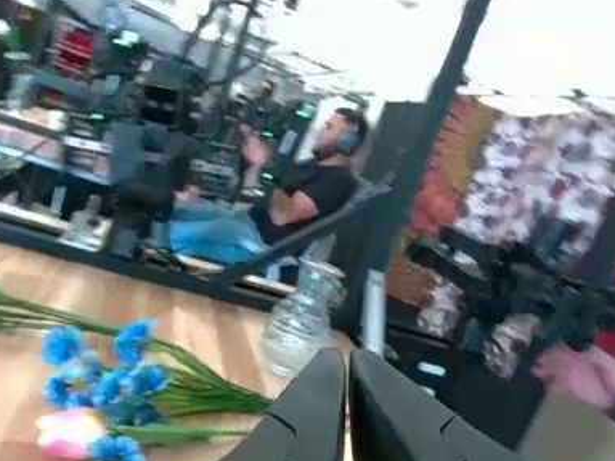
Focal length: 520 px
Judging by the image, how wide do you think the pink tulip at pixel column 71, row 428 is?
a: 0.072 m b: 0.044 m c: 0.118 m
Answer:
b: 0.044 m
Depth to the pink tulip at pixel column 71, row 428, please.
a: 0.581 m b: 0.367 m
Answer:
b: 0.367 m
